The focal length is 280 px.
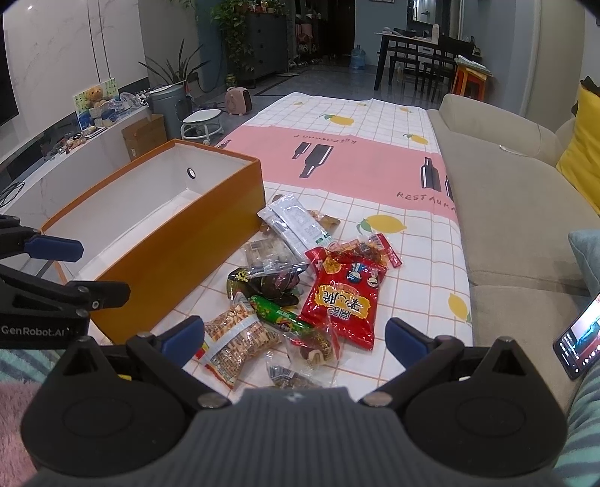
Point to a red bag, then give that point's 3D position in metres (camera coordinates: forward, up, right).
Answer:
(347, 300), at (0.311, -0.054, 0.058)

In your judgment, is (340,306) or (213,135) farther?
(213,135)

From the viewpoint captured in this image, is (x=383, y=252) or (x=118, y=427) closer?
(x=118, y=427)

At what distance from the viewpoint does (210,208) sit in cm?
32.6

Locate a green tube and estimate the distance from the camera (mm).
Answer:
(279, 315), 303 mm

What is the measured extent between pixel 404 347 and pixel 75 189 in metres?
1.74

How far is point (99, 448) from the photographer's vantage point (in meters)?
0.03

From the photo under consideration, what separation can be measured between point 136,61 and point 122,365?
236.5cm

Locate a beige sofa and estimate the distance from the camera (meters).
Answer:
(518, 210), 0.482 meters

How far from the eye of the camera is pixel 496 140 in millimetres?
792

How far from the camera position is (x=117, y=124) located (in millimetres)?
1362

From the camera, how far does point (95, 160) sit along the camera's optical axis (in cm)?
128.9

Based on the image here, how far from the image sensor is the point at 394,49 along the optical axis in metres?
2.67

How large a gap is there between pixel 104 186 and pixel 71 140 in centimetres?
143.8

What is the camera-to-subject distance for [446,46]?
208.6cm

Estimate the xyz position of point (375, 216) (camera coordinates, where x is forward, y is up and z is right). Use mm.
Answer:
(458, 60, 134)

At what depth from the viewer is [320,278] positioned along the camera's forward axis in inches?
12.81

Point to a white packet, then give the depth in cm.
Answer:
(296, 221), 40.1 cm

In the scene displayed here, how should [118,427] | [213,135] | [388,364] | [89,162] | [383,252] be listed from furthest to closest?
[213,135] → [89,162] → [383,252] → [388,364] → [118,427]

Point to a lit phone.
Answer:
(578, 337)

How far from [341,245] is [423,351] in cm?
29.2

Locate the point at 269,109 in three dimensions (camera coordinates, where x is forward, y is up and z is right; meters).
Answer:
(0.899, 0.502, -0.096)

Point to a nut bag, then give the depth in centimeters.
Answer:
(236,337), 26.5 centimeters
